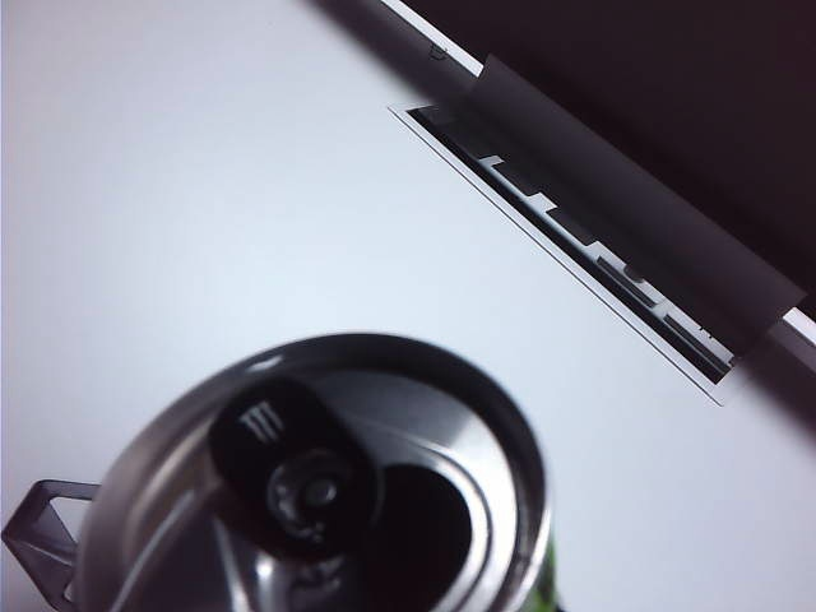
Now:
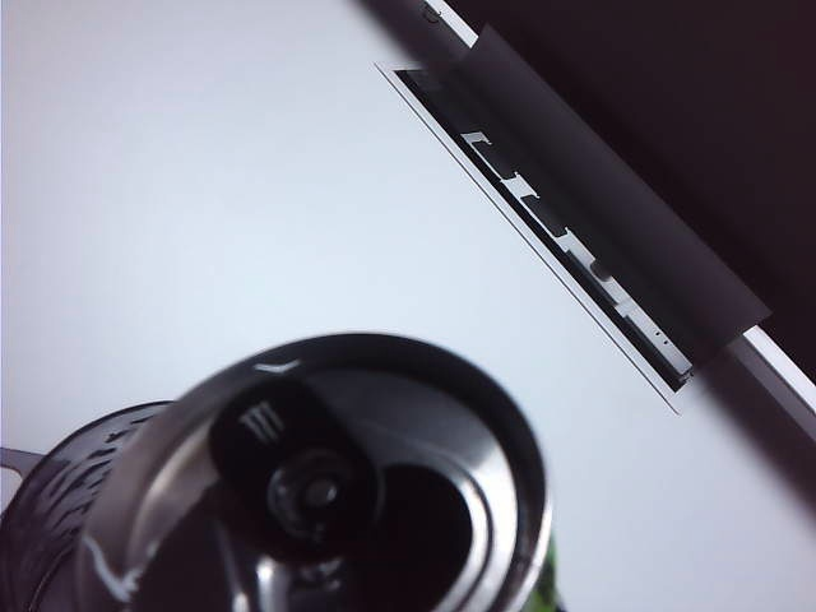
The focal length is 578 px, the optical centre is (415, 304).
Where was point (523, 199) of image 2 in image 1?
[547, 213]
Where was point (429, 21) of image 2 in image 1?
[435, 58]
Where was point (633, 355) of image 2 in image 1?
[668, 352]
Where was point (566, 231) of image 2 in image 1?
[594, 240]
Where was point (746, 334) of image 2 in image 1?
[786, 318]
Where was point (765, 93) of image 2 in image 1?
[766, 81]
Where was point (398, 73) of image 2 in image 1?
[410, 112]
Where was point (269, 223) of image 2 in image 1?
[303, 268]
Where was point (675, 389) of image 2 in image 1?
[715, 381]
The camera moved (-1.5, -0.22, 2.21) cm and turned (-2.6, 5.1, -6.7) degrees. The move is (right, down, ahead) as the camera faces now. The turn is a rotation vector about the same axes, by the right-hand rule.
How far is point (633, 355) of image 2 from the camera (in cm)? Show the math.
In image 1: (668, 352)
Lens distortion: small
With the camera's turn undone = (668, 352) rotated by (2.6, -5.1, 6.7) degrees = (603, 350)
Disparity in x = 603 - 633 = -30 px
Pixels from centre = 603 - 415 = 188 px
Depth = (focal length * move right - pixels from centre * move ahead) / disparity = (578 * (-1.5) - 188 * 2.21) / (-30) = (-867 - 415.48) / (-30) = -1282.48 / (-30) = 42.7 cm
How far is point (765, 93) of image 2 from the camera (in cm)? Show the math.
In image 1: (766, 81)
Lens distortion: small
With the camera's turn undone = (766, 81) rotated by (2.6, -5.1, 6.7) degrees = (728, 101)
Disparity in x = 728 - 765 = -37 px
Pixels from centre = 728 - 415 = 313 px
Depth = (focal length * move right - pixels from centre * move ahead) / disparity = (578 * (-1.5) - 313 * 2.21) / (-37) = (-867 - 691.73) / (-37) = -1558.73 / (-37) = 42.1 cm
